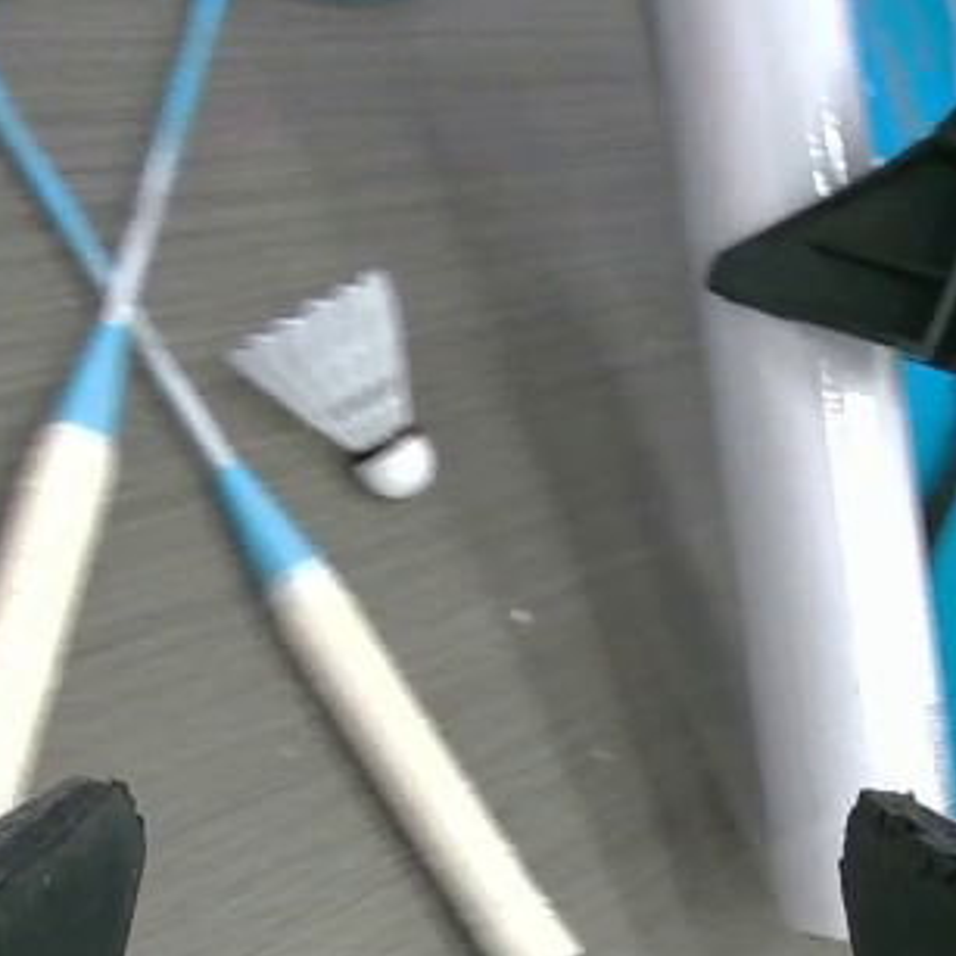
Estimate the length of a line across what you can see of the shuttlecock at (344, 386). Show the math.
Physical size: about 7.7 cm
Endpoints: (303, 308), (402, 496)
Size in the image = sqrt((402 - 303)^2 + (496 - 308)^2) = 212 px
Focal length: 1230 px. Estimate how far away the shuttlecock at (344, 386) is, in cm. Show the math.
Distance from the camera = focal length * physical size / size in the image = 1230 * 7.7 / 212 = 44.7 cm
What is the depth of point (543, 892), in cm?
44.2
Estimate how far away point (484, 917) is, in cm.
40.6
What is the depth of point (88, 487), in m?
0.38
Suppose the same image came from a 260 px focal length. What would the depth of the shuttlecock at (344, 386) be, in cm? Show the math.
Distance from the camera = focal length * physical size / size in the image = 260 * 7.7 / 212 = 9.4 cm
